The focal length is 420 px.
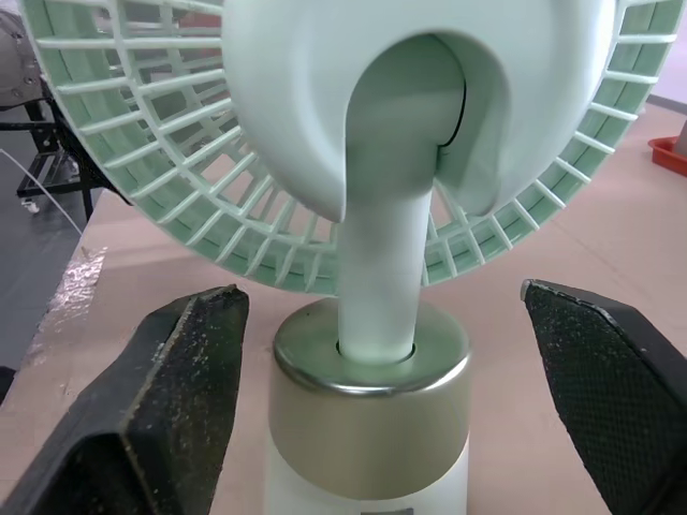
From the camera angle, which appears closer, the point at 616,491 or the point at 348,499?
the point at 616,491

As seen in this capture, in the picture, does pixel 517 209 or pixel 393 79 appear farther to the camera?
pixel 517 209

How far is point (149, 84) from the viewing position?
8.8 cm

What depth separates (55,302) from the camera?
27.4 cm

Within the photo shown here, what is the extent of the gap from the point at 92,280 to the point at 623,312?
315 mm

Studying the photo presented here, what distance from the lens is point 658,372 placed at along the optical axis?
0.195ft

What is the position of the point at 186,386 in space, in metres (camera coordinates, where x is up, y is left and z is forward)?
(-0.020, 0.024, 0.064)

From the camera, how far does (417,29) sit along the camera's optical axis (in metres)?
0.05

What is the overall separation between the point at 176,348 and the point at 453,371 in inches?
2.67

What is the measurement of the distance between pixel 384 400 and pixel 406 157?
57mm

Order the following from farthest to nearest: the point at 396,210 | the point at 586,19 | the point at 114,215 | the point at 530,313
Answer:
the point at 114,215, the point at 530,313, the point at 396,210, the point at 586,19

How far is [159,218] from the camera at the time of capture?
9.7 centimetres

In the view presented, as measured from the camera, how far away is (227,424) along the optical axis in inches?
3.25

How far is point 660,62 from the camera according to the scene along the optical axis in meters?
0.10

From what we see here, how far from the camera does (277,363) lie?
10.7 cm

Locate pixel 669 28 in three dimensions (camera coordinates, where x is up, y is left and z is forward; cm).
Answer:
(5.1, -7.2, 9.3)

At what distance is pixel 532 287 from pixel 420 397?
1.45 inches

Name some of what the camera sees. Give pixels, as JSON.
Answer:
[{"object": "gold band", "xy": [370, 402]}]
